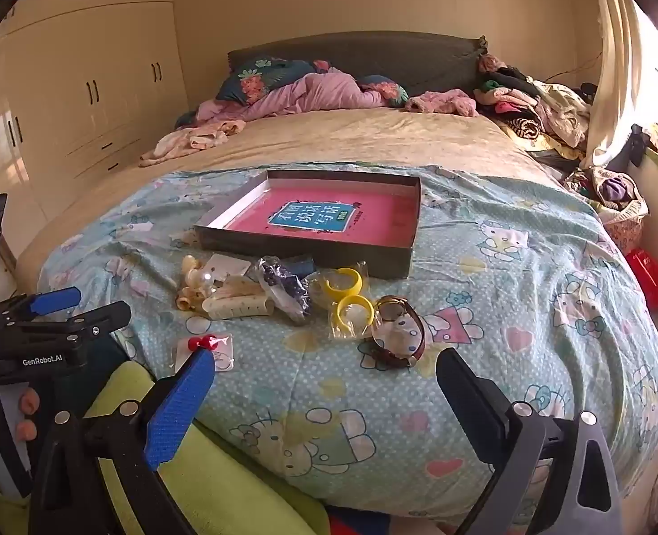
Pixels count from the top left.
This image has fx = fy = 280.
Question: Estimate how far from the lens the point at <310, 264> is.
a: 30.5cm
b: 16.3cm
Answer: a

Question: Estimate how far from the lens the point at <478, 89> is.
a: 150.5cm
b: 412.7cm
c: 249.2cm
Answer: a

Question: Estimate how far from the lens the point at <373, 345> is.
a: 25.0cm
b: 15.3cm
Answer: a

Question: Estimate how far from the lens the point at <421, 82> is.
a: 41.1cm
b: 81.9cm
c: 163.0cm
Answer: c

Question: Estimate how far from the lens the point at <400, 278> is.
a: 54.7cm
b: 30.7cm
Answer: b

